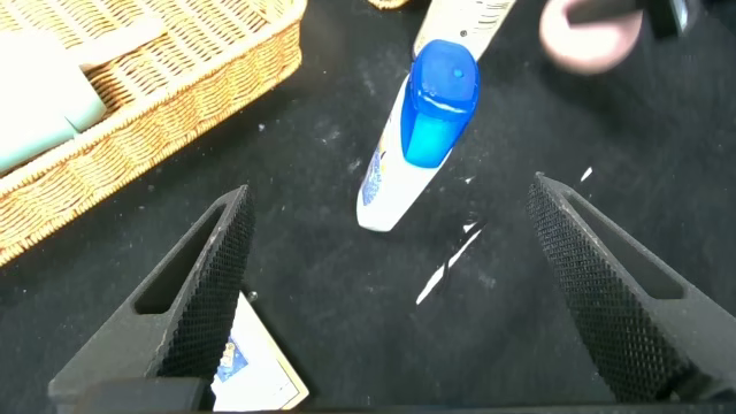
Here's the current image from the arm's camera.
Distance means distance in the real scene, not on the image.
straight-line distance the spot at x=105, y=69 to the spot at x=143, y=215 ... 136 mm.
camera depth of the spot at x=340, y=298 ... 288 mm.
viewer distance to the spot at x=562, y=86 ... 407 mm.
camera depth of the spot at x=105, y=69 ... 313 mm.
